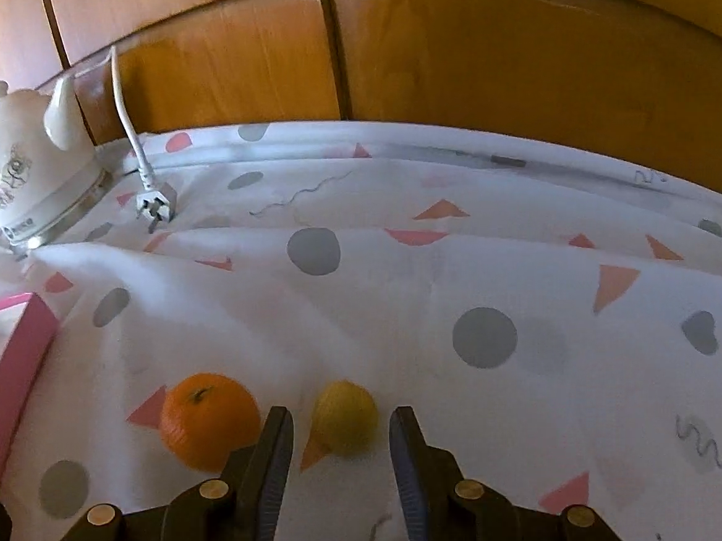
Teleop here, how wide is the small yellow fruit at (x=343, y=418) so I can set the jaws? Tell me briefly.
Something like 2.5 centimetres.
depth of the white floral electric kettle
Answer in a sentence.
The white floral electric kettle sits about 25.6 centimetres away.
